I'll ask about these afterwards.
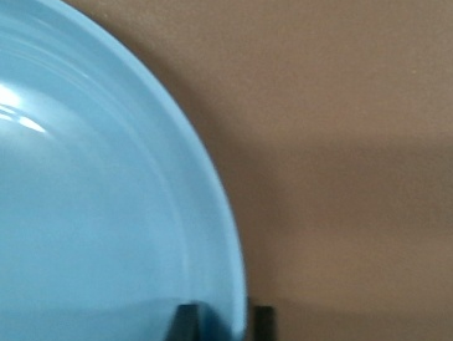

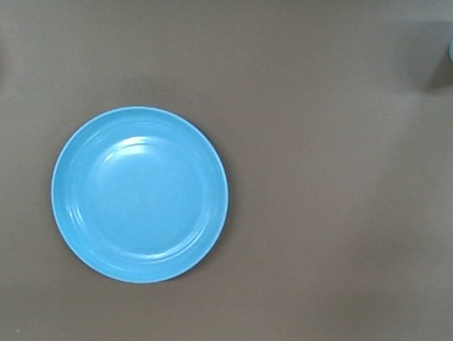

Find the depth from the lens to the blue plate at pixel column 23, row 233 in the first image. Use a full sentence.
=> Looking through the camera, the blue plate at pixel column 23, row 233 in the first image is about 165 mm away.
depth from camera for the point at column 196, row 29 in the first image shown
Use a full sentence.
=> The point at column 196, row 29 in the first image shown lies at roughly 155 mm from the camera.
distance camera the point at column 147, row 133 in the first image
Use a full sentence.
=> Relative to the camera, the point at column 147, row 133 in the first image sits at a depth of 151 mm.
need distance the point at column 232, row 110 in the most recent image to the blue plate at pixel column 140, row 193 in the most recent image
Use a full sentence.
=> The Euclidean distance from the point at column 232, row 110 in the most recent image to the blue plate at pixel column 140, row 193 in the most recent image measures 143 mm.
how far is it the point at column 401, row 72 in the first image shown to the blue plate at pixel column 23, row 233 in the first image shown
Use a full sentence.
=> As the crow flies, the point at column 401, row 72 in the first image shown to the blue plate at pixel column 23, row 233 in the first image shown is 136 mm.
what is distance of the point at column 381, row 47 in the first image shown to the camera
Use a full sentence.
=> Relative to the camera, the point at column 381, row 47 in the first image shown sits at a depth of 151 mm.
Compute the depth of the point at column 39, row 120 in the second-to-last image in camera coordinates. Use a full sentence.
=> The point at column 39, row 120 in the second-to-last image sits 159 mm from the camera.
